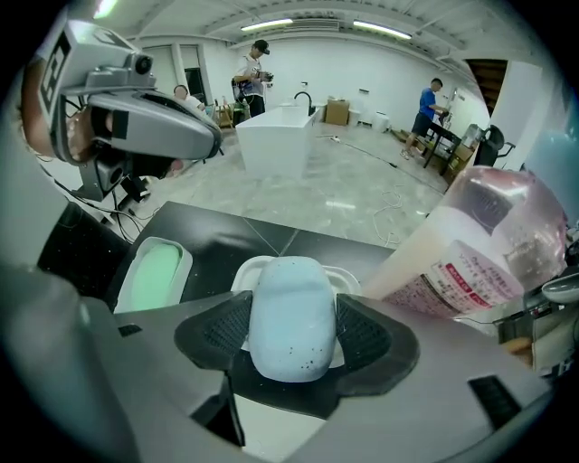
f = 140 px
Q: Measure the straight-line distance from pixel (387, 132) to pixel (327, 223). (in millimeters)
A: About 4398 mm
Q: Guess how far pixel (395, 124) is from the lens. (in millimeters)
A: About 2978 mm
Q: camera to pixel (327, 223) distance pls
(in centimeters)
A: About 111.9 cm
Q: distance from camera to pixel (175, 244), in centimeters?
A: About 13.1 cm
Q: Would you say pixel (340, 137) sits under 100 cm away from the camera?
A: No
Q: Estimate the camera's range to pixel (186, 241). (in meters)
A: About 0.161 m
